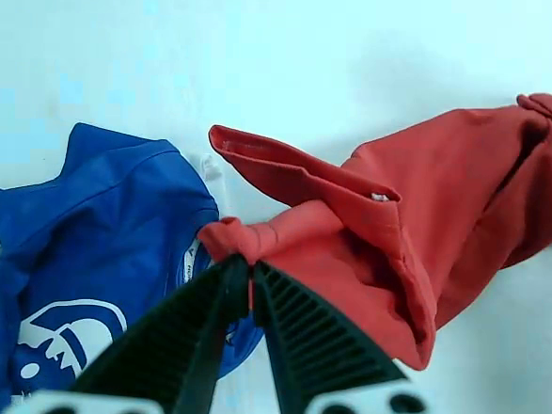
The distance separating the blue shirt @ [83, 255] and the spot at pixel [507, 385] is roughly 293 mm.
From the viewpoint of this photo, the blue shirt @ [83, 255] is 293 mm away.
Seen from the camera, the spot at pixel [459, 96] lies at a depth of 299 mm.
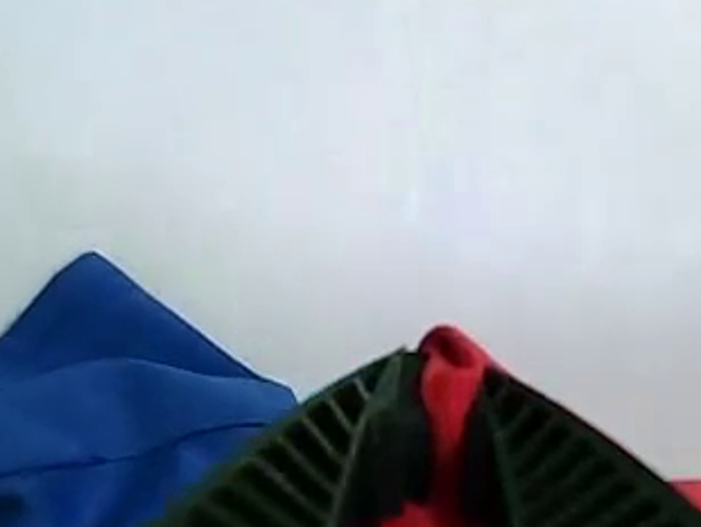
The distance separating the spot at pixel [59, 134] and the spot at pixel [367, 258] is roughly 110 mm.
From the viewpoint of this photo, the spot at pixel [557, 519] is 99 mm away.
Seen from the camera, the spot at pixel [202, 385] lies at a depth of 274 mm.
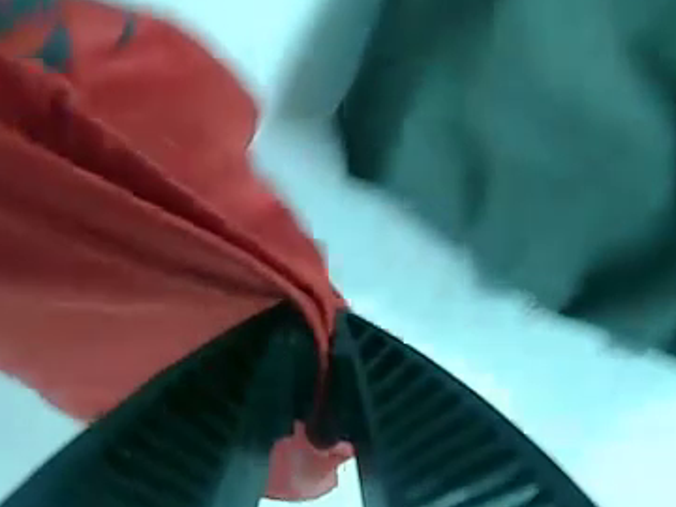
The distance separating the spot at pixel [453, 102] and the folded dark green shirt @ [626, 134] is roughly 58 mm.
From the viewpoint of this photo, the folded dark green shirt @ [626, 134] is 251 mm away.
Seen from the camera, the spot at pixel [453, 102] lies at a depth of 231 mm.
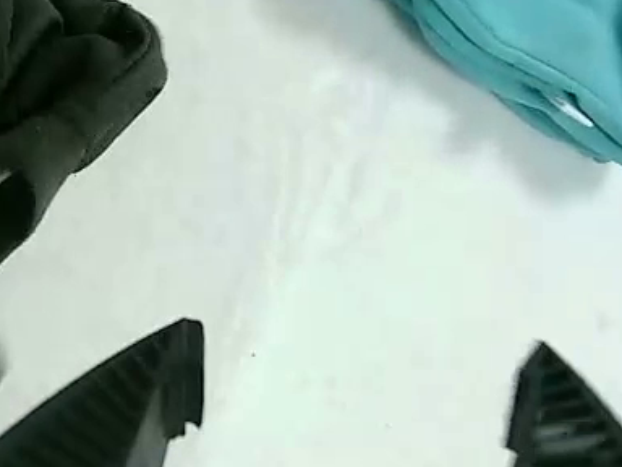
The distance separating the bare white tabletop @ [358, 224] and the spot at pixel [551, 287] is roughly 85 mm.
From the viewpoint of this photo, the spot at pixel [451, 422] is 269 mm away.
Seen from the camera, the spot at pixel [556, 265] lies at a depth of 288 mm.
